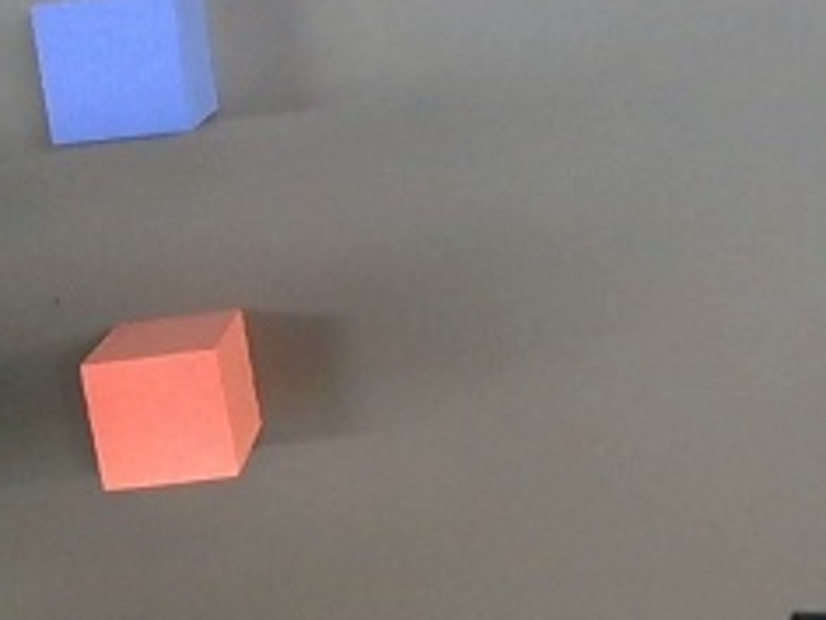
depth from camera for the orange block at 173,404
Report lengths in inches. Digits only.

23.5

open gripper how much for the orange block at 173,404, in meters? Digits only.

0.072

